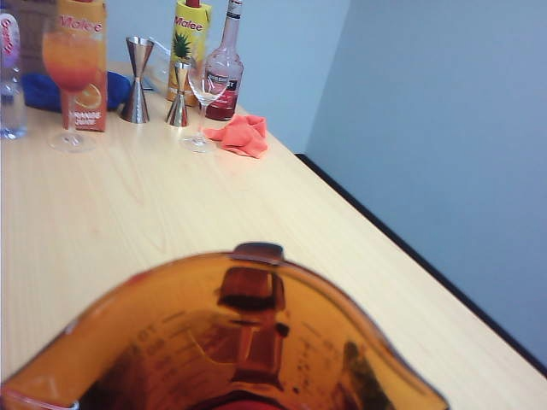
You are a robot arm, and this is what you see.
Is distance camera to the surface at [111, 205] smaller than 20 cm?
Nope.
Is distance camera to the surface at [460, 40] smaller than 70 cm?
Nope.
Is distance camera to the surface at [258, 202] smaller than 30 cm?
Nope.
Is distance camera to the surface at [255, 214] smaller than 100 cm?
Yep.
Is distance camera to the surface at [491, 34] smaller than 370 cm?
Yep.
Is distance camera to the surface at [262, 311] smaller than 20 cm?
Yep.
